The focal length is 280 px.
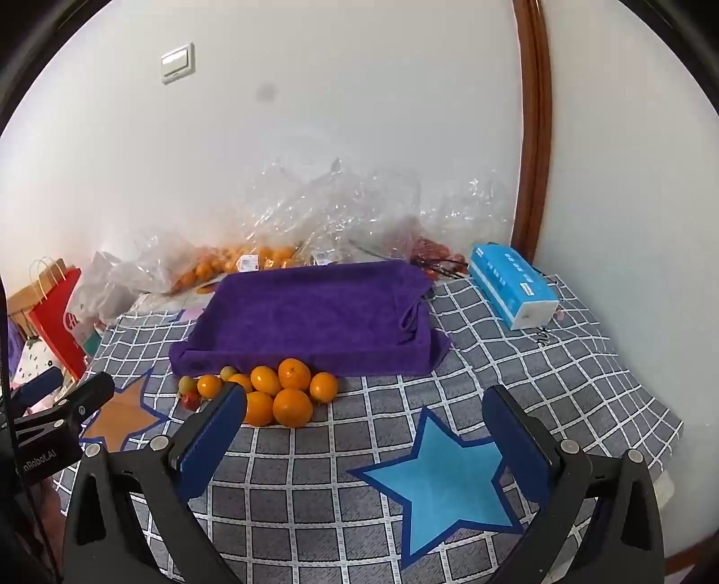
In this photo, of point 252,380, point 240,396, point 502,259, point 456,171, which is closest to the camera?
point 240,396

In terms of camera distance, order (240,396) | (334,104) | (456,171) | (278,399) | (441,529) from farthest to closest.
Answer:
1. (456,171)
2. (334,104)
3. (278,399)
4. (441,529)
5. (240,396)

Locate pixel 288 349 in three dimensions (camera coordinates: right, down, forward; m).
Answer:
(-0.104, 0.058, 0.364)

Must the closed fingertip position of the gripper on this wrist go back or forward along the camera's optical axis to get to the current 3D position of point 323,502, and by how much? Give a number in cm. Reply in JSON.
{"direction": "forward", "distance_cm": 7.2}

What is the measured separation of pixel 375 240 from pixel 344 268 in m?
0.07

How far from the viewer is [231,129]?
0.45m

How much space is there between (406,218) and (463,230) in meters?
0.14

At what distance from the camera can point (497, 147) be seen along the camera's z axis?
1.689 feet

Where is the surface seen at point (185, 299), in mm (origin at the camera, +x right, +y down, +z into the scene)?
(-363, -13, 477)

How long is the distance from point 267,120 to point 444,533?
695mm

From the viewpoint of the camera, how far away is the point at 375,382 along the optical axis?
0.32 m

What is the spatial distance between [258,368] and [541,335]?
392mm

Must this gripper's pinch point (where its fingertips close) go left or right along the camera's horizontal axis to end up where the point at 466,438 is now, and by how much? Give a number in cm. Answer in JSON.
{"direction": "right", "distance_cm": 10.3}

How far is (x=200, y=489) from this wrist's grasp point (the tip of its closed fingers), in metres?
0.09

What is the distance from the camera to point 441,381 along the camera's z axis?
12.18 inches

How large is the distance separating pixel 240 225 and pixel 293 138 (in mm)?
212

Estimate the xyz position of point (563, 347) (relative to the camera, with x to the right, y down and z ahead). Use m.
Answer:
(0.286, 0.059, 0.322)

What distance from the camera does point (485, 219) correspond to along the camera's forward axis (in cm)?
51.6

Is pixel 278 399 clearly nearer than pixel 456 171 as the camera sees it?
Yes

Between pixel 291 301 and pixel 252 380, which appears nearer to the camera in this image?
pixel 252 380

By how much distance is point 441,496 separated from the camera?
0.659ft

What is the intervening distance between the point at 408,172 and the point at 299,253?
0.29 m

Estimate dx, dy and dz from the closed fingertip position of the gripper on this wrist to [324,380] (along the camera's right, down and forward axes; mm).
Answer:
(-46, 45, 166)

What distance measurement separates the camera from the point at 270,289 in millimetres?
473

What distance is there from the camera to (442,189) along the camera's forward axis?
0.57 meters

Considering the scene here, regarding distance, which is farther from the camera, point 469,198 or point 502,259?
point 469,198

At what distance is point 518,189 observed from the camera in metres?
0.57
